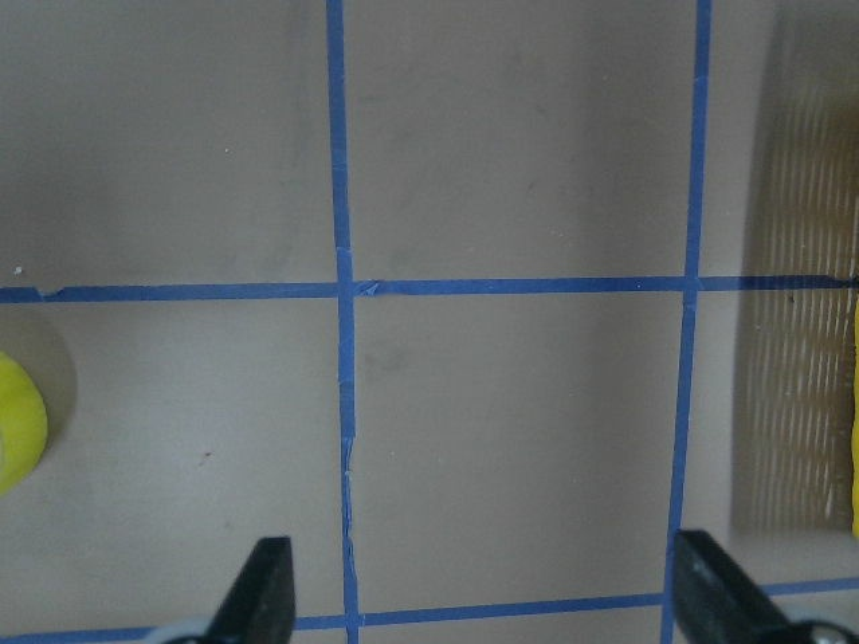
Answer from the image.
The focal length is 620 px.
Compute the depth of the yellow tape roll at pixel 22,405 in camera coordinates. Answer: 37.4 cm
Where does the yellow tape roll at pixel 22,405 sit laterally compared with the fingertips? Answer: left 26.1 cm
